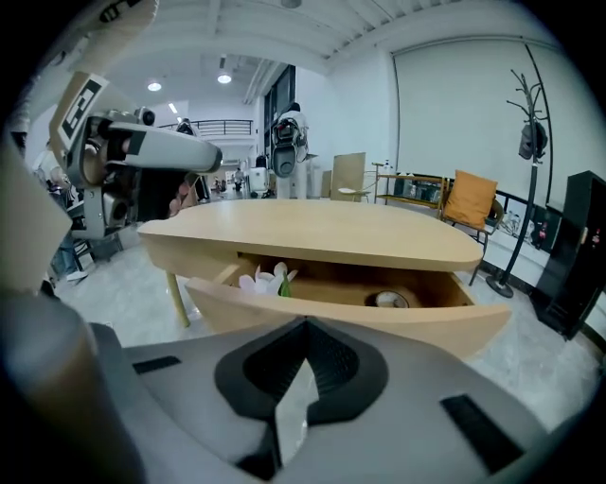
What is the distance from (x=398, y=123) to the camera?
1295mm

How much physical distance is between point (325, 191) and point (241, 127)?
642.6 cm

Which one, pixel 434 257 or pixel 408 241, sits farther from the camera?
pixel 408 241

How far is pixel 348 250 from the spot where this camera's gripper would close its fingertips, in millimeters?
94

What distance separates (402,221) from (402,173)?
1.296m

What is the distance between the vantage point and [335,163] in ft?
6.957

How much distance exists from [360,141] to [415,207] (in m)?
1.164

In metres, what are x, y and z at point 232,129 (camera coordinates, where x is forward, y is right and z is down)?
(5.204, -3.396, -5.349)

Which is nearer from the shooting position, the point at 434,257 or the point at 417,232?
the point at 434,257

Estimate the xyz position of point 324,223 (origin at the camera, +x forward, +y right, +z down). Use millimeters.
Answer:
(269, 36, -40)

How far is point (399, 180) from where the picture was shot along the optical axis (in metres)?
1.675

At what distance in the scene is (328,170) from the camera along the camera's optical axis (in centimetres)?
233.9

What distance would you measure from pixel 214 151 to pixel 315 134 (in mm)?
3043

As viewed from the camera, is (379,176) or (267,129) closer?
(379,176)

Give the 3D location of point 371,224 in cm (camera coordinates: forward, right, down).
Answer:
(27.4, 13.4, -4.1)

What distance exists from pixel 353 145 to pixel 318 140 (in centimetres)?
88.0

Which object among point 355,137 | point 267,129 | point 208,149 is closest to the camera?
point 208,149

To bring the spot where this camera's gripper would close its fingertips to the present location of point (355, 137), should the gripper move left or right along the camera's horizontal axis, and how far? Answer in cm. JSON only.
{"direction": "right", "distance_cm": 72.1}

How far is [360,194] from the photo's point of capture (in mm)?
1526

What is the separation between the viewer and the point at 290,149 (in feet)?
5.395

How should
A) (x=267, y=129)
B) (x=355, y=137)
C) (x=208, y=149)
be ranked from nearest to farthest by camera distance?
(x=208, y=149) → (x=355, y=137) → (x=267, y=129)

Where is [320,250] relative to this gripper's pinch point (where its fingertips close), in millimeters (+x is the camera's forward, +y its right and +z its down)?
(60, 25, -47)

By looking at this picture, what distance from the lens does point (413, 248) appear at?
0.175m

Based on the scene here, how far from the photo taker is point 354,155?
5.914 feet

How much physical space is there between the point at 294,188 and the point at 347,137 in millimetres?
1141

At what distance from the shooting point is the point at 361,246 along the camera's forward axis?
6.93 inches
